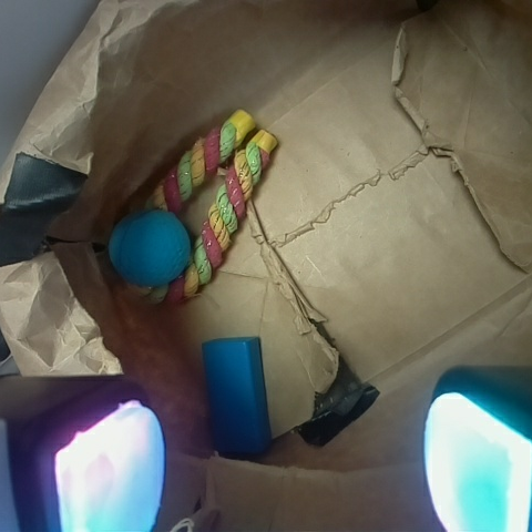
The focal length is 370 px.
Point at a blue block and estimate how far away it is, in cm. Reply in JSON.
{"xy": [231, 359], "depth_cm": 21.3}
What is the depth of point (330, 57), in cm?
21.3
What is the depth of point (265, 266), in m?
0.22
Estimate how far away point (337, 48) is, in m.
0.21
